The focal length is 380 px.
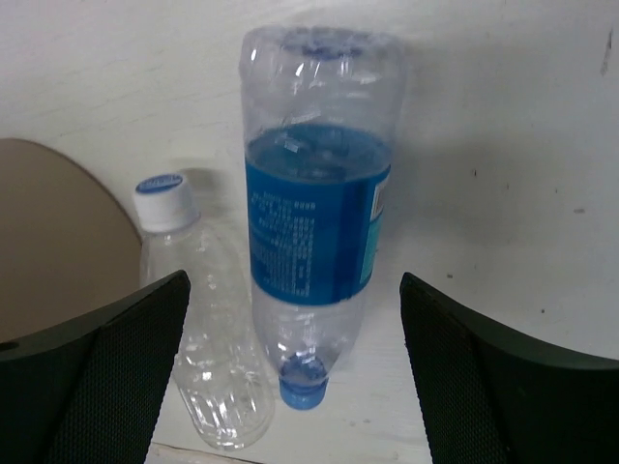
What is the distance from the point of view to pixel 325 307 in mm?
185

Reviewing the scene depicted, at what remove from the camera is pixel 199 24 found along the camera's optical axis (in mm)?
183

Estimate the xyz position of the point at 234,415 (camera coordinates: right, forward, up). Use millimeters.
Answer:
(-57, 284, -134)

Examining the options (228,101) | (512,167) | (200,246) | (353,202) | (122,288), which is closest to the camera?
(353,202)

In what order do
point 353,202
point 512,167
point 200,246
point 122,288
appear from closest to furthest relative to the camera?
point 353,202
point 512,167
point 200,246
point 122,288

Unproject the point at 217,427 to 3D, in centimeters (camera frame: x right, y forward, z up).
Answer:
(-6.9, 28.1, -14.2)

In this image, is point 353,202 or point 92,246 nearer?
point 353,202

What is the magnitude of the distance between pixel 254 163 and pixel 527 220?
0.140 m

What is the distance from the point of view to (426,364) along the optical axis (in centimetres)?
11.5

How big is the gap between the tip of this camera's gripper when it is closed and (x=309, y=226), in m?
0.022

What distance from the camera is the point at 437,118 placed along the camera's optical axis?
176 millimetres

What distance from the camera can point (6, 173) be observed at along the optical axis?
0.761 feet

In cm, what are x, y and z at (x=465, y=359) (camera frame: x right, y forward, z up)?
(3.5, 8.6, -2.8)

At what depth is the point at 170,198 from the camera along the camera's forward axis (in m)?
0.195

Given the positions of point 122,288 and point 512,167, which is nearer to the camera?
point 512,167

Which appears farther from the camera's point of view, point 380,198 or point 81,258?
point 81,258

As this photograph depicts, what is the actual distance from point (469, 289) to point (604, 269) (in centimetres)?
6.6

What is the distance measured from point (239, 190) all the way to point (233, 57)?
0.075 m

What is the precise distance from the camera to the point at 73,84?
221 millimetres

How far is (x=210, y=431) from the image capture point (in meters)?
0.281

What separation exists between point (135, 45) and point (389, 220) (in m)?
0.165

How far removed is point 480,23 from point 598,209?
0.340 ft

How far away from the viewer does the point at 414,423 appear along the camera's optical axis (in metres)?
0.308

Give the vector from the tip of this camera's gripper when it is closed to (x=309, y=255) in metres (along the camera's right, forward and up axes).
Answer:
(0.006, 0.009, 0.009)

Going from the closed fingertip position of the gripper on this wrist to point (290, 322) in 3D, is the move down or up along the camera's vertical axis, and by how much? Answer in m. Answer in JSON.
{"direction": "down", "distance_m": 0.026}

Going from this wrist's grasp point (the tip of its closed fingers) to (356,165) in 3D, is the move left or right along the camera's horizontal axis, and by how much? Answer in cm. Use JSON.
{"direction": "right", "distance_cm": 2.4}

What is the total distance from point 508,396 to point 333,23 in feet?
0.526
